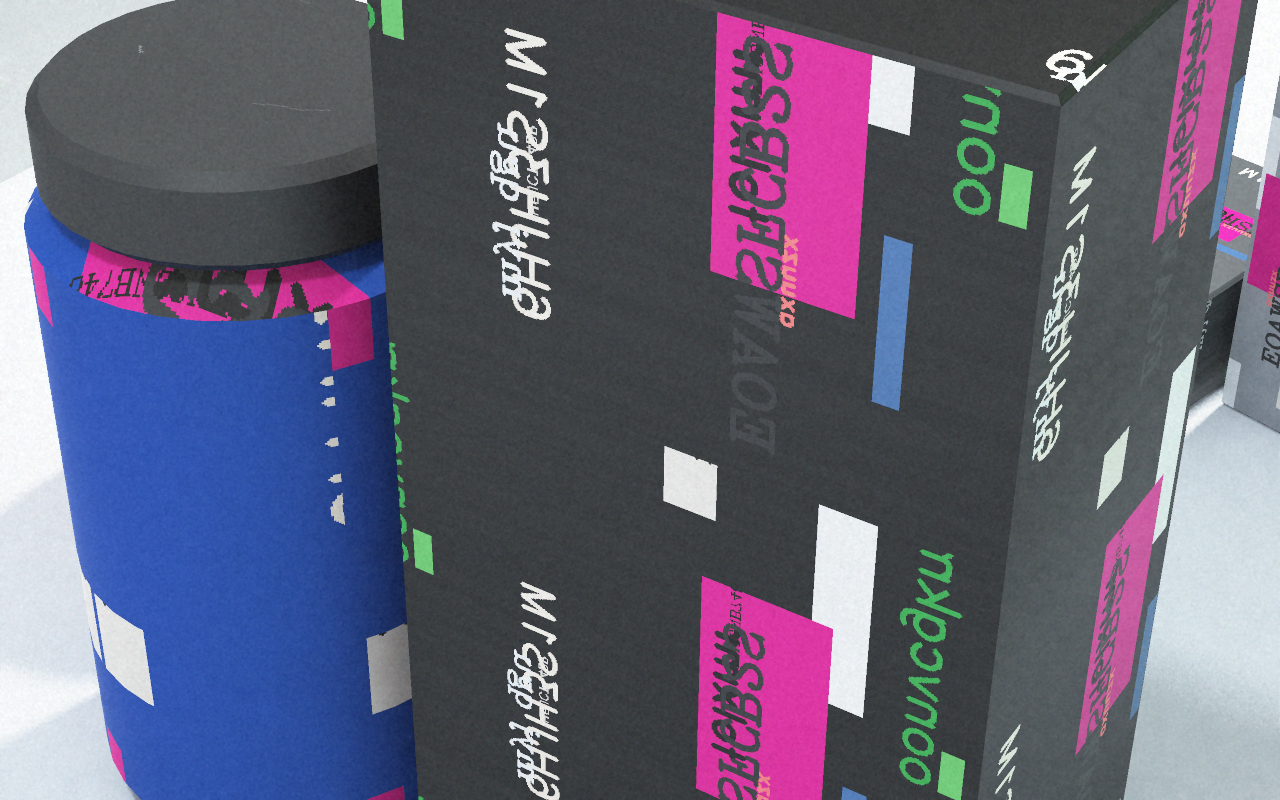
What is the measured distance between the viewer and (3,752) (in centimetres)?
39.0

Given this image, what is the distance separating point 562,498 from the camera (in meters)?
0.295

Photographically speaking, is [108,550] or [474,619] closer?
[474,619]

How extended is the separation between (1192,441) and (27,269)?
0.837 ft

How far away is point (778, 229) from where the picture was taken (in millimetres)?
254

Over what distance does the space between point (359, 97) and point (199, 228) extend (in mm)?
31

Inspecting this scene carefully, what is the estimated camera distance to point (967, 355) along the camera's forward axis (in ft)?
0.814

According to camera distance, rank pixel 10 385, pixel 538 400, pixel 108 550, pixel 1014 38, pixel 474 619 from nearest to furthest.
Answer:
pixel 1014 38, pixel 538 400, pixel 474 619, pixel 108 550, pixel 10 385

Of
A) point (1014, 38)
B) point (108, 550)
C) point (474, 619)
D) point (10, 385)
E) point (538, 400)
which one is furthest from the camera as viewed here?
point (10, 385)

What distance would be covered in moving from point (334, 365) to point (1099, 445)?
0.344ft

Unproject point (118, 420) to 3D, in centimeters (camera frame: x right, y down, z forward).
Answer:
(-7.3, 0.3, 32.4)

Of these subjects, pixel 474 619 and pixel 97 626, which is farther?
pixel 97 626

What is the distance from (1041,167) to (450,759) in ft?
0.472

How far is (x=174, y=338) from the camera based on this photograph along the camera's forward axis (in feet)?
1.023

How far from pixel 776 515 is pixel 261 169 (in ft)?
0.273

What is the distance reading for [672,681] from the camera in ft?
0.983

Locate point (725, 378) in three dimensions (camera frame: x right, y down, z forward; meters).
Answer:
(0.010, -0.002, 0.269)

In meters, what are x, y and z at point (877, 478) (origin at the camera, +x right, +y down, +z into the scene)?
(0.027, 0.009, 0.264)

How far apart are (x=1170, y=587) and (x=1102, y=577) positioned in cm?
13.8

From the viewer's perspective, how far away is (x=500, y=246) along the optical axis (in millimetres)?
279

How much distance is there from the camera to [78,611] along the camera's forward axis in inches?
16.55

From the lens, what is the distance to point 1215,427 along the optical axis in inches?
18.54

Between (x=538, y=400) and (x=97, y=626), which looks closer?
(x=538, y=400)
